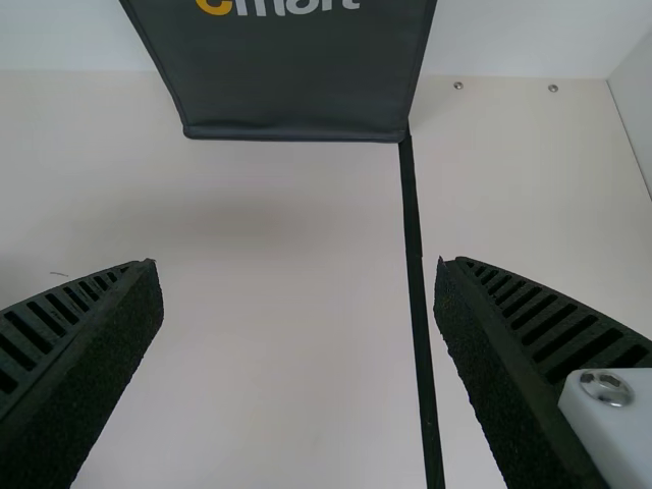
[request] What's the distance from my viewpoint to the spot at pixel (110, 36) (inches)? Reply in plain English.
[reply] The z-distance from the camera to the spot at pixel (110, 36) is 21.1 inches.
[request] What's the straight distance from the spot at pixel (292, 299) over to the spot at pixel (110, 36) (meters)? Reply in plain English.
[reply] The segment joining the spot at pixel (292, 299) and the spot at pixel (110, 36) has a length of 0.436 meters.
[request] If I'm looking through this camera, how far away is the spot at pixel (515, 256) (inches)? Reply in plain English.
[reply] From the viewpoint of this photo, the spot at pixel (515, 256) is 18.6 inches away.
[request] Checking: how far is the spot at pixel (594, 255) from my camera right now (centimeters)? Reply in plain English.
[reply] The estimated depth of the spot at pixel (594, 255) from the camera is 47.4 centimeters.
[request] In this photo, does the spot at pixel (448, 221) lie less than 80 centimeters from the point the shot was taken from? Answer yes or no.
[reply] Yes.
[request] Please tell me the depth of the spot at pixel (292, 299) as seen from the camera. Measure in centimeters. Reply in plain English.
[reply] From the viewpoint of this photo, the spot at pixel (292, 299) is 44.7 centimeters away.
